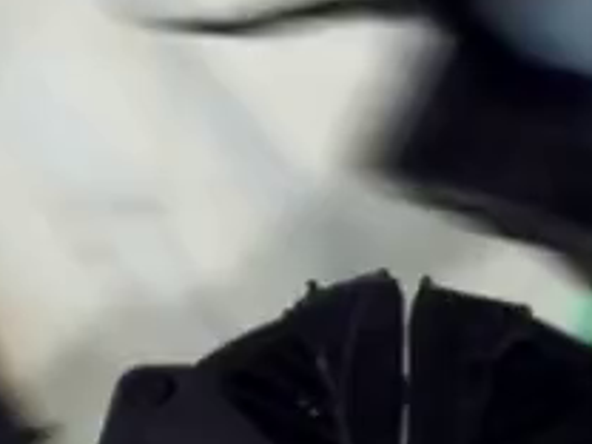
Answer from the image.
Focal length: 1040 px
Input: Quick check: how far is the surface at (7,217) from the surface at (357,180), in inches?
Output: 6.0 inches
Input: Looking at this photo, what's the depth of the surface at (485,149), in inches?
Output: 7.0 inches
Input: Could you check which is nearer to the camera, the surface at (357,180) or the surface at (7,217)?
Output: The surface at (357,180)
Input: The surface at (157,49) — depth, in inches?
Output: 16.2 inches
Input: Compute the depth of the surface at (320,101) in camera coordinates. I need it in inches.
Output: 14.8 inches
